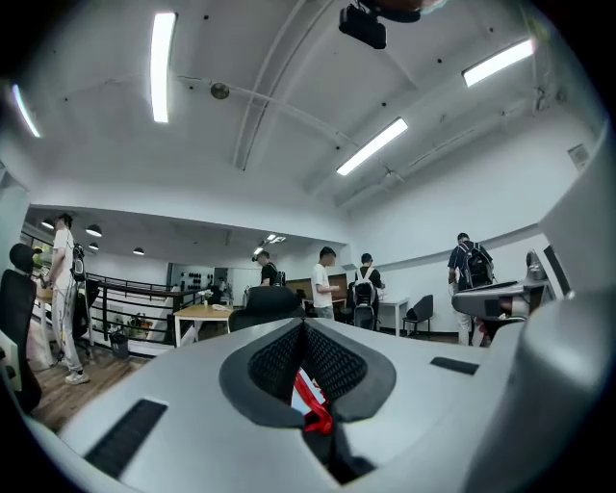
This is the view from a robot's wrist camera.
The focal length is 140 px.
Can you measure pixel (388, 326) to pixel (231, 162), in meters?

4.8

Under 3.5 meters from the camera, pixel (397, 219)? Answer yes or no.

Yes.

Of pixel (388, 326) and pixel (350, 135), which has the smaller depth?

pixel (350, 135)

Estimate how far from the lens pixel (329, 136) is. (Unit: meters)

2.1

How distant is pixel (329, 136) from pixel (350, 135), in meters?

0.4

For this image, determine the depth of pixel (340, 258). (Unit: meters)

3.9

